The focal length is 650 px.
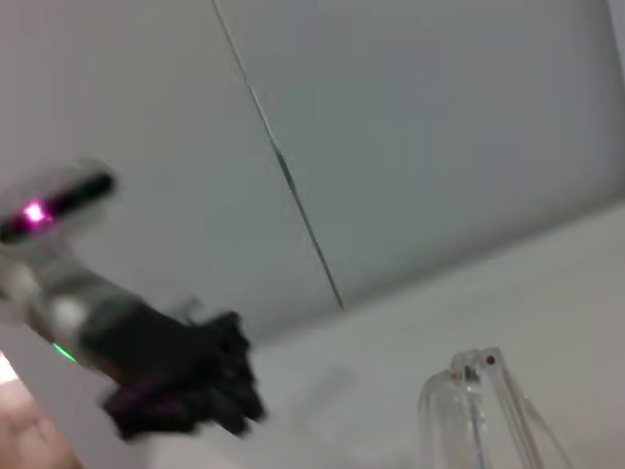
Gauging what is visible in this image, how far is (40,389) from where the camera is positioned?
77.3 centimetres

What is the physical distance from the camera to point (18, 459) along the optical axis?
2.288m

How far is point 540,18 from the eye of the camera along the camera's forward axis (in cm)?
66.2

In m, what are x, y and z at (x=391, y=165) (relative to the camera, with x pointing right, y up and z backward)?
(0.084, 0.074, -0.703)

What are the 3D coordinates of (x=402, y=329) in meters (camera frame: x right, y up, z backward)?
(0.100, -0.106, -0.732)

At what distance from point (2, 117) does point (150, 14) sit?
0.179 meters

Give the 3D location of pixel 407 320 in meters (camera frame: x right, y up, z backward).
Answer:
(0.108, -0.098, -0.744)

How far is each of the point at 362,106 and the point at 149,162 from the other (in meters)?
0.227

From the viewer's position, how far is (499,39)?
0.666 meters

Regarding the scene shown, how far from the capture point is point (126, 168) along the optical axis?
68.3 centimetres

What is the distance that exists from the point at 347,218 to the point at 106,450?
0.414m

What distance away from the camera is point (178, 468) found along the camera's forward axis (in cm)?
64.1

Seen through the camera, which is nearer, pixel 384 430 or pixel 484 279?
pixel 384 430

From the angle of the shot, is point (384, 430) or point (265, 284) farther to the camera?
point (265, 284)

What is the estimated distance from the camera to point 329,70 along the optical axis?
66.4 centimetres

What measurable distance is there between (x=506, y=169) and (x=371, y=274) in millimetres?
187

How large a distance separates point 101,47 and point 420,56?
0.312 meters

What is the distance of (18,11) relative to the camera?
62.9cm

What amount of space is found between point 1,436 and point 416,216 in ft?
7.595

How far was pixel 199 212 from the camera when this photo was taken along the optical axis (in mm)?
706
